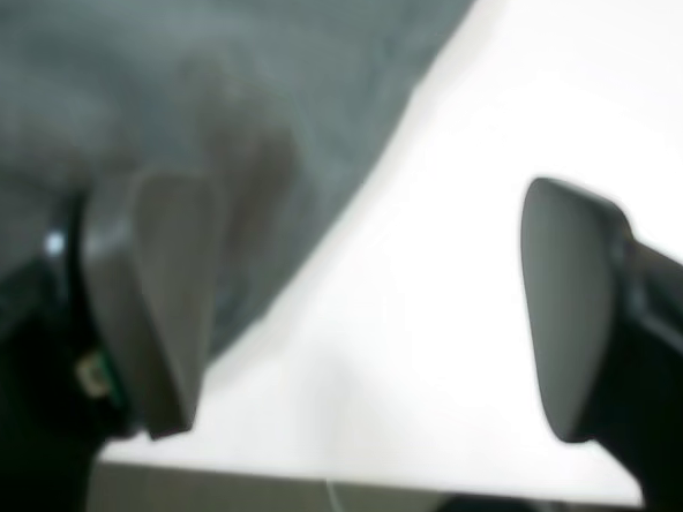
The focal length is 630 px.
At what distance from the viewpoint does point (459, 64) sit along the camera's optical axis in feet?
0.54

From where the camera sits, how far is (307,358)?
16.2cm

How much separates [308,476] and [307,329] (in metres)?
0.04

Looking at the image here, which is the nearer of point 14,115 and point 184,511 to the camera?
point 14,115

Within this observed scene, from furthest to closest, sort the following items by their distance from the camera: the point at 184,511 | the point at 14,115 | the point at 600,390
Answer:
the point at 184,511
the point at 14,115
the point at 600,390

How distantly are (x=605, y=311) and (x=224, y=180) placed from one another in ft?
0.32

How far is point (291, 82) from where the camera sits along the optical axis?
0.510 feet

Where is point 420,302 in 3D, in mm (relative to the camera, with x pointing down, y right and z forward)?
(12, 21, 167)

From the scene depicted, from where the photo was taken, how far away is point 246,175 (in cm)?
15.3

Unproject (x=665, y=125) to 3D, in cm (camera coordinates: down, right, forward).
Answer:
(-3.7, 9.2, 17.6)

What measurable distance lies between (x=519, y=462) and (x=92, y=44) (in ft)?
0.51

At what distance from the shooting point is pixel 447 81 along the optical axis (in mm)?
164

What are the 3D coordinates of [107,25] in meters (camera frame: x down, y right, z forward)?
(-0.053, -0.053, 0.148)

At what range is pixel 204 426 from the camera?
0.16m

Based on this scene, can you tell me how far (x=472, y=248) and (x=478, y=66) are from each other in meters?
0.05

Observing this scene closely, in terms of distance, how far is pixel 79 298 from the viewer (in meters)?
0.08

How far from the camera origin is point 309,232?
158 mm

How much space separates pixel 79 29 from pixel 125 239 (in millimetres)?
92

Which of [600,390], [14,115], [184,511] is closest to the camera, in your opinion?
[600,390]

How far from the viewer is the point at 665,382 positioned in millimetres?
73

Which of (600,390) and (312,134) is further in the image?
(312,134)

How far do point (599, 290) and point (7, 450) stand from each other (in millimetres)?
74
